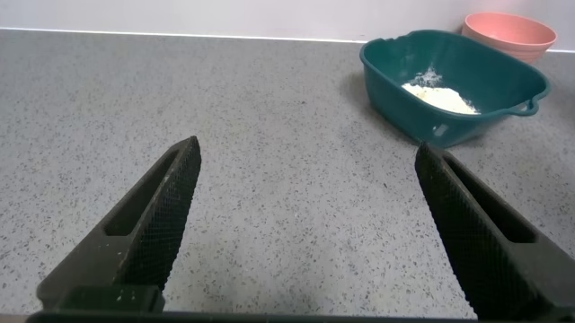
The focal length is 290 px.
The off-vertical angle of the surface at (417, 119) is 18 degrees.
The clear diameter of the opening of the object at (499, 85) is 20.5 centimetres.
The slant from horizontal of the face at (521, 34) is 69 degrees.
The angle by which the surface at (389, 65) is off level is 62 degrees.
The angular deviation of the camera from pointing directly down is 44 degrees.
